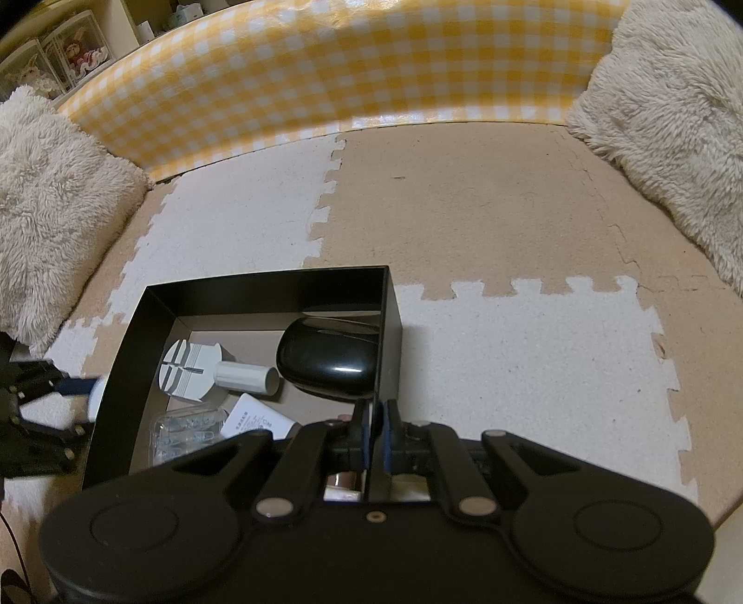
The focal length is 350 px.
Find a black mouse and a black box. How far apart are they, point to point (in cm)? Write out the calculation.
Black mouse: pixel (329, 357), depth ≈ 21.0 cm
Black box: pixel (244, 313), depth ≈ 24.7 cm
Gap across the image ≈ 7.7 cm
Depth gap = 24.7 − 21.0 = 3.7 cm
Straight-line distance = √(gap across the image² + depth gap²) = √(7.7² + 3.7²) = 8.5 cm
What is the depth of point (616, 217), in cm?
27.1
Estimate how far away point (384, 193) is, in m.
0.335
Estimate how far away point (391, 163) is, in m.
0.364
